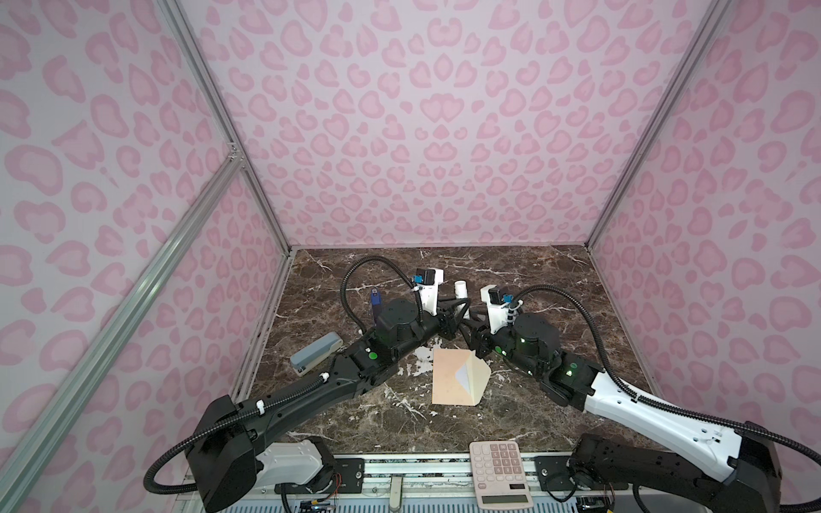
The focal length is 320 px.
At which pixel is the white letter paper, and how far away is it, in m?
(461, 374), 0.902 m
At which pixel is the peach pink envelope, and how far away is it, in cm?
(459, 378), 90.2 cm
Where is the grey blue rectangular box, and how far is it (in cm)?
(302, 361), 87.7 cm
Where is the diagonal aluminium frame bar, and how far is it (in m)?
(173, 252), 0.681 m
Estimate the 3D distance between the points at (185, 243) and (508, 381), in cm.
87.6
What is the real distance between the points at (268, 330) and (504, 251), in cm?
87.0
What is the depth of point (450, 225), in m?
1.193
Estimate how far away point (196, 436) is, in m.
0.385
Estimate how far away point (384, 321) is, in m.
0.534
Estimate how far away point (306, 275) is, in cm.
115.0
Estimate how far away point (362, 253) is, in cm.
121.8
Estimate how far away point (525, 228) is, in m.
1.216
